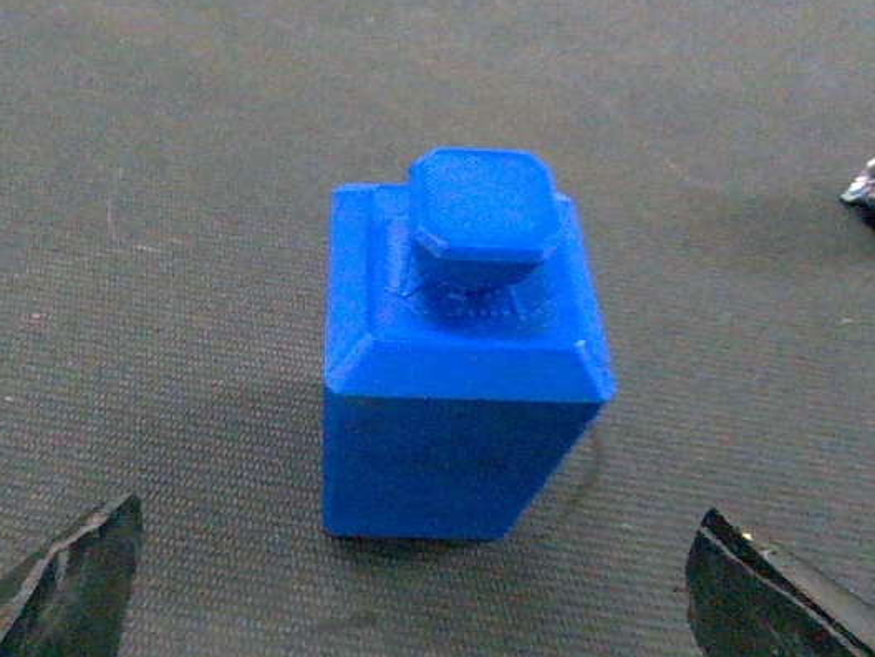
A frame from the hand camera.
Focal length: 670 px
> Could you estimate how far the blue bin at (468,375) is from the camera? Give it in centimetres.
About 10.5cm
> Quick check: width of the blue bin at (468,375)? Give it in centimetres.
About 4.5cm
